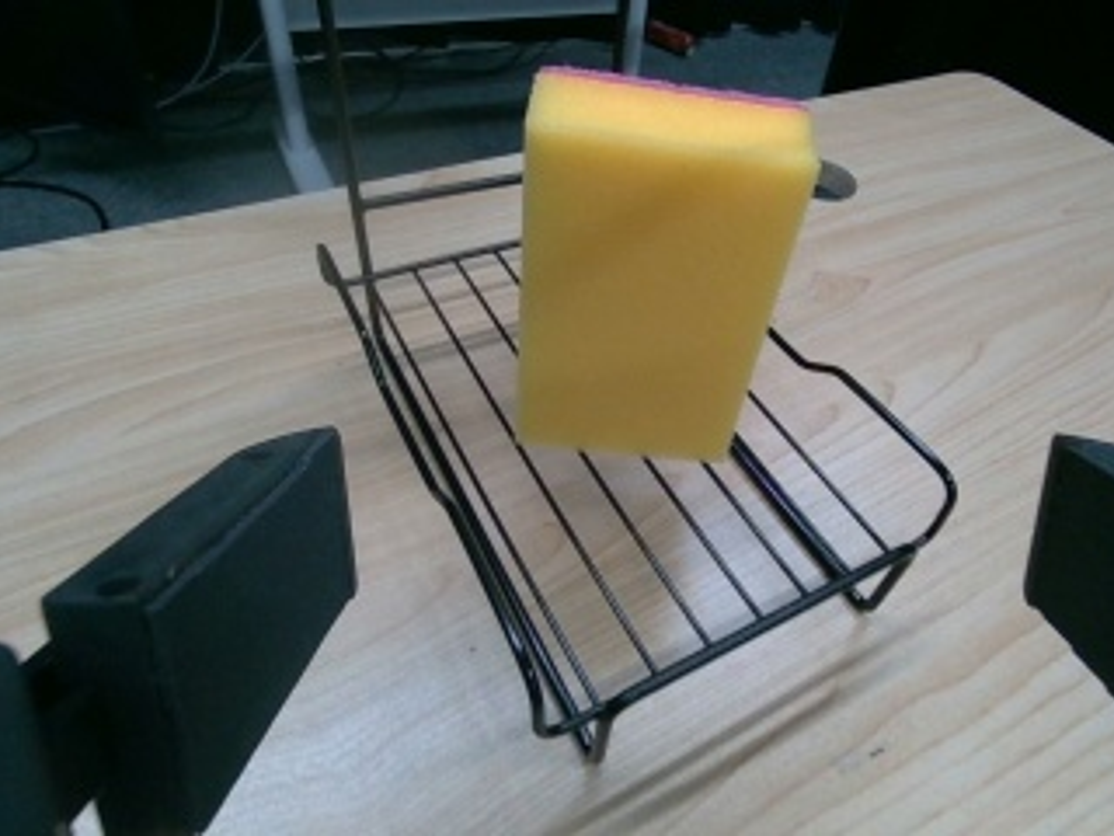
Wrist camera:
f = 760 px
10 cm: is the yellow sponge seen at (670, 168) wider than that? Return JSON.
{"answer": false}
Please identify which of the rack seen at (645, 559) and the yellow sponge seen at (670, 168) is nearest the camera. Return JSON.
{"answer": "yellow sponge"}
